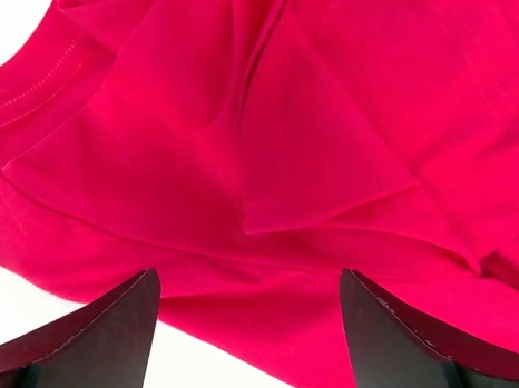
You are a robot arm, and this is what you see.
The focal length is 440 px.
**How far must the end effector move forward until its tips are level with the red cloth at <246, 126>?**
Looks like 84 millimeters.

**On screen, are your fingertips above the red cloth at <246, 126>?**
No.

